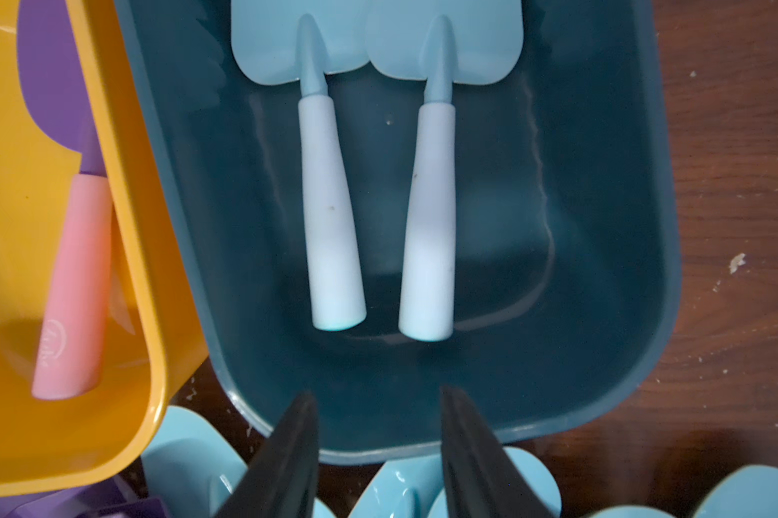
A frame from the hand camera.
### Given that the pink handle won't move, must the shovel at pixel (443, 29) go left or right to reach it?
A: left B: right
A

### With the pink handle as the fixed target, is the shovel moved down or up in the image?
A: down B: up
A

